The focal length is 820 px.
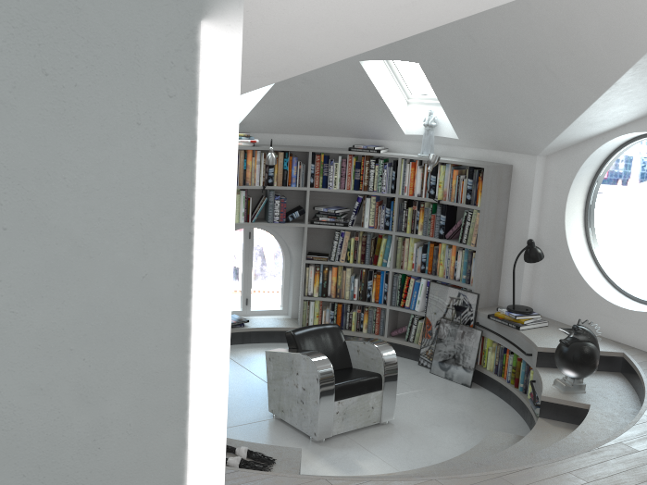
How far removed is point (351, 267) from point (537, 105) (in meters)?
2.78

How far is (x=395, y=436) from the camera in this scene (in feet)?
21.4

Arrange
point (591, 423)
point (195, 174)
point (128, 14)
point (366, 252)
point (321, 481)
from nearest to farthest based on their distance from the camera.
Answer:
point (128, 14)
point (195, 174)
point (321, 481)
point (591, 423)
point (366, 252)

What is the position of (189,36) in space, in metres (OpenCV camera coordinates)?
(-0.44, -0.68, 2.69)

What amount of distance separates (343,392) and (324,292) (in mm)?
2308

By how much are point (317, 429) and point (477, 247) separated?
2.50 m

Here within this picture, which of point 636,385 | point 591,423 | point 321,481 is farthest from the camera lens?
point 636,385

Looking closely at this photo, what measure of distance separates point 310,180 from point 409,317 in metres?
1.79

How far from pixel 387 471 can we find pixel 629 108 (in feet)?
10.8

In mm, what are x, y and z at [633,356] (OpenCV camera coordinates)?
(2481, 917, 6704)

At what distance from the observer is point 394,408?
675cm

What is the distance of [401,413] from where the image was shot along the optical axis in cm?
701

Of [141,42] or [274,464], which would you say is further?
[274,464]

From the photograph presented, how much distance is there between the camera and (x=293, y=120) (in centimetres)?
832

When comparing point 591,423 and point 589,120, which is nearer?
point 591,423

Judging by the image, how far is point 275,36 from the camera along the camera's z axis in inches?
152

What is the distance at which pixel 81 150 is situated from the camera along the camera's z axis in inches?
101

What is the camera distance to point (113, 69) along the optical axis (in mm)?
2567

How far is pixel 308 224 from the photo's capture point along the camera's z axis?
844 cm

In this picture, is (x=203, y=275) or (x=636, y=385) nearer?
(x=203, y=275)

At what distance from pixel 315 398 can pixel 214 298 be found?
3470 millimetres

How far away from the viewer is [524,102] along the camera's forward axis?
6.65m

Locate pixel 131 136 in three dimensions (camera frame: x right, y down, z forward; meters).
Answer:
(-0.62, -0.34, 2.64)
